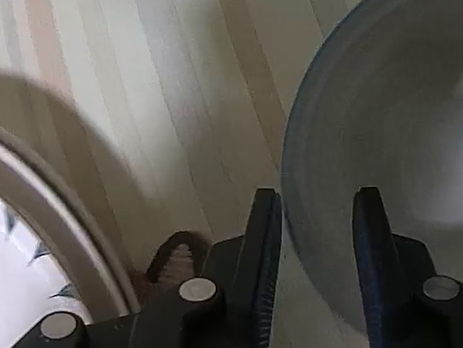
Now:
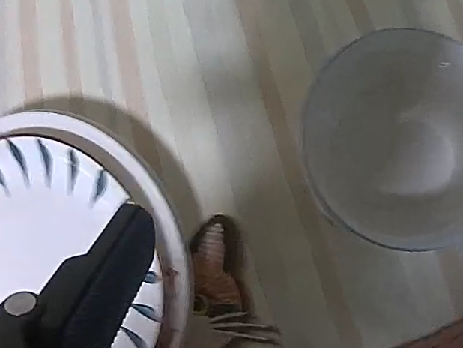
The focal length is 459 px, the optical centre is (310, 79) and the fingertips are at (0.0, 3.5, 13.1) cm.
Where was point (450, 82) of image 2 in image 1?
out of view
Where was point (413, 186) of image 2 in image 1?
out of view
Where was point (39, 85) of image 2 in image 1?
out of view
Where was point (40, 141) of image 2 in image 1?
out of view
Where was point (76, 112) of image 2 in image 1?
out of view
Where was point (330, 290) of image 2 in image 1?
[344, 322]
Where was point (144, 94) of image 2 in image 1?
[64, 58]
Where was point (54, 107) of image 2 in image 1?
out of view
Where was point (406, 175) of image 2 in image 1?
out of view
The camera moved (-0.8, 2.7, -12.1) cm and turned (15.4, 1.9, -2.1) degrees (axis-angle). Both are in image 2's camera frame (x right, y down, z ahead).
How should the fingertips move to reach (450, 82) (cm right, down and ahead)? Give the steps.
In image 1: out of view, so can't triangulate
Depth ~ 26.4 cm
Right of the camera ~ 8.3 cm
Down from the camera ~ 0.2 cm
Offset = (right, down, depth) - fingertips = (8.3, 0.2, 26.4) - (0.0, 3.5, 13.1) = (8.3, -3.3, 13.3) cm
Would the fingertips close on that exact spot? no
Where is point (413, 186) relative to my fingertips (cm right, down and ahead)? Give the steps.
In image 1: out of view, so can't triangulate
Depth ~ 28.2 cm
Right of the camera ~ 6.5 cm
Down from the camera ~ 6.8 cm
Offset = (right, down, depth) - fingertips = (6.5, 6.8, 28.2) - (0.0, 3.5, 13.1) = (6.5, 3.3, 15.1) cm
Would the fingertips close on that exact spot? no
